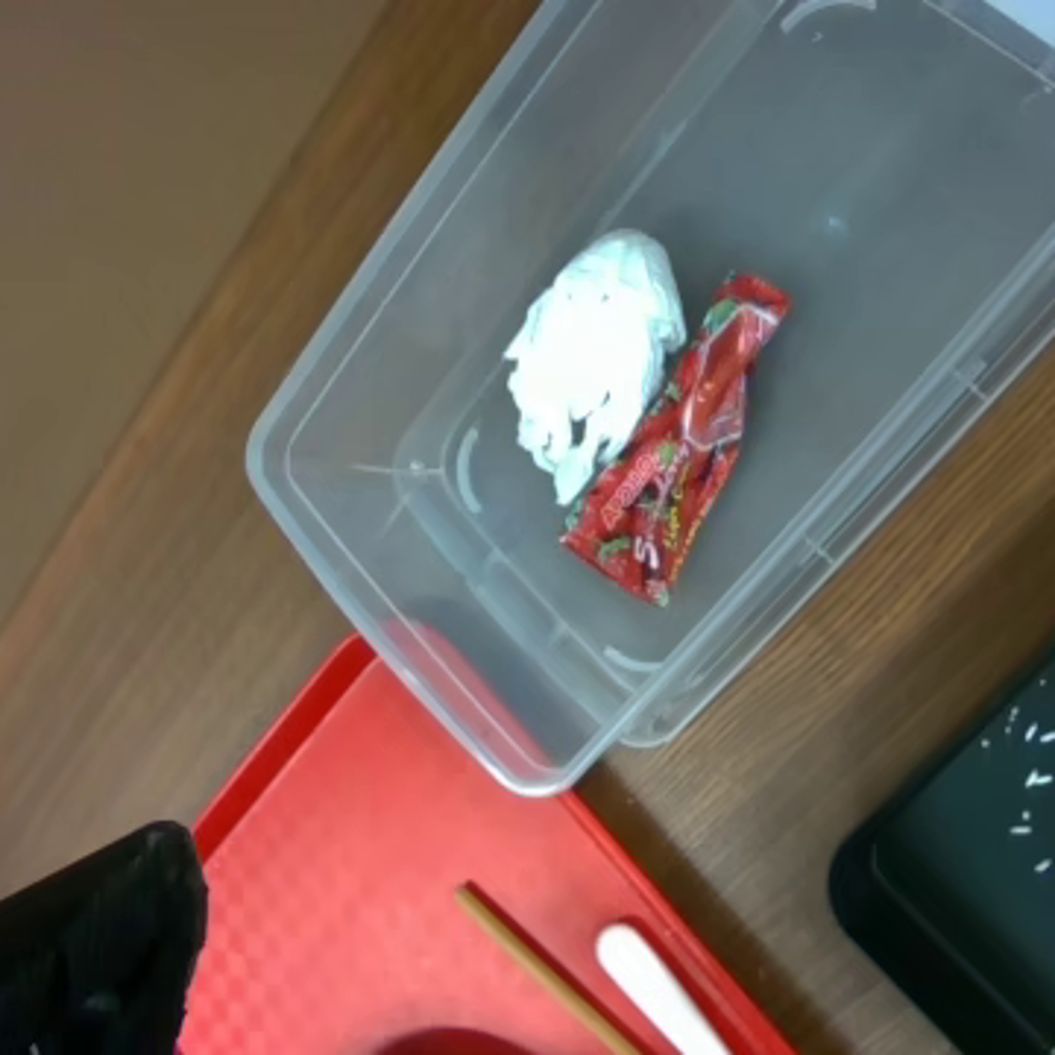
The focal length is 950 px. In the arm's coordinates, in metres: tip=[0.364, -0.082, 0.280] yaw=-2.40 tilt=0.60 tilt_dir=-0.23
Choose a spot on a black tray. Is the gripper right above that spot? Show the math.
Black tray: pixel (980, 927)
Spot straight below the gripper: (932, 657)
Error right in the image ≈ 0.017 m
Error up in the image ≈ -0.100 m
Image right, in the arm's axes = (cos(yaw), sin(yaw)) = (cos(-2.40), sin(-2.40)) = (-0.737, -0.675)
Image up, in the arm's axes = (-sin(yaw), cos(yaw)) = (0.675, -0.737)
Move = error right × image right + error up × image up = 0.017 × (-0.737, -0.675) + (-0.100) × (0.675, -0.737) = (-0.080, 0.062) m
New position = tip + move = (0.364, -0.082) + (-0.080, 0.062) = (0.284, -0.020) m
Distance to move = √((-0.080)² + 0.062²) = 0.101 m
Lined up (within 0.02 m)? 0.101 ≥ 0.02, so no
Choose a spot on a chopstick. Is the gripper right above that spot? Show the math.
Chopstick: pixel (473, 904)
Spot straight below the gripper: (932, 657)
Error right in the image ≈ -0.201 m
Error up in the image ≈ -0.119 m
Image right, in the arm's axes = (cos(yaw), sin(yaw)) = (cos(-2.40), sin(-2.40)) = (-0.737, -0.675)
Image up, in the arm's axes = (-sin(yaw), cos(yaw)) = (0.675, -0.737)
Move = error right × image right + error up × image up = -0.201 × (-0.737, -0.675) + (-0.119) × (0.675, -0.737) = (0.068, 0.223) m
New position = tip + move = (0.364, -0.082) + (0.068, 0.223) = (0.432, 0.141) m
Distance to move = √(0.068² + 0.223²) = 0.233 m
Lined up (within 0.02 m)? 0.233 ≥ 0.02, so no
